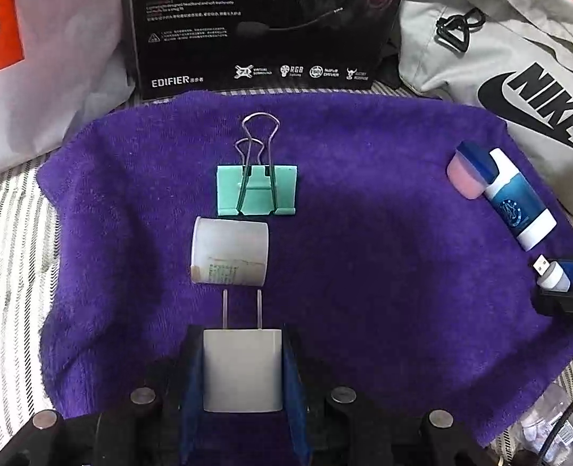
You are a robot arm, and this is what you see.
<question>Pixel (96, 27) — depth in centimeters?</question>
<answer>14.3 centimetres.</answer>
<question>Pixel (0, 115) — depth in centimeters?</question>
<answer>11.6 centimetres.</answer>
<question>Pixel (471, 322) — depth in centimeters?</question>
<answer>16.2 centimetres.</answer>
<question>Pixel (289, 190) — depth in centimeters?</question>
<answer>17.0 centimetres.</answer>
